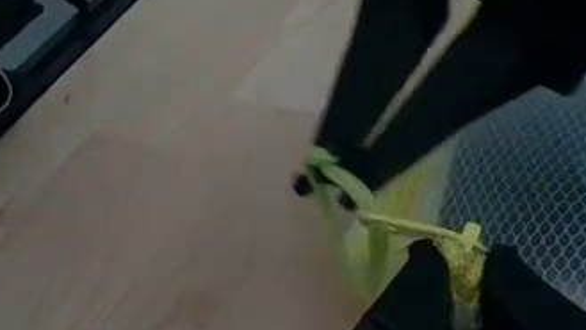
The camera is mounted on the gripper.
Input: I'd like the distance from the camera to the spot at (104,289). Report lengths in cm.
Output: Roughly 19.9 centimeters.
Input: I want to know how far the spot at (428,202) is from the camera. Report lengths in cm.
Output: Its depth is about 20.4 centimeters.
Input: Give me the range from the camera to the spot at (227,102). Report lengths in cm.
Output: Roughly 25.4 centimeters from the viewpoint.
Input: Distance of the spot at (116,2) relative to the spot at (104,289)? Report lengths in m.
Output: They're about 0.162 meters apart.
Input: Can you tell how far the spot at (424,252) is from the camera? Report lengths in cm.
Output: Depth: 9.8 centimeters.
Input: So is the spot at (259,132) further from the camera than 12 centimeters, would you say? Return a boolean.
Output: true
